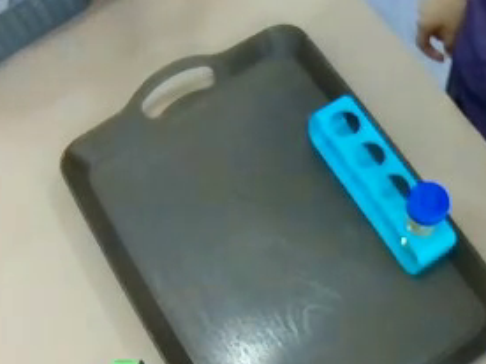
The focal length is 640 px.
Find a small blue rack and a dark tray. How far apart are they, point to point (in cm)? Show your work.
Small blue rack: at (375, 176), depth ≈ 55.8 cm
Dark tray: at (289, 326), depth ≈ 57.0 cm
Difference across the image ≈ 15.5 cm
Depth difference = 57.0 - 55.8 = 1.2 cm
Straight-line distance = √(difference across the image² + depth difference²) = √(15.5² + 1.2²) = 15.5 cm
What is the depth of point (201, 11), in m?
0.699
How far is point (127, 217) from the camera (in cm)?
61.0
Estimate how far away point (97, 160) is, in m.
0.631
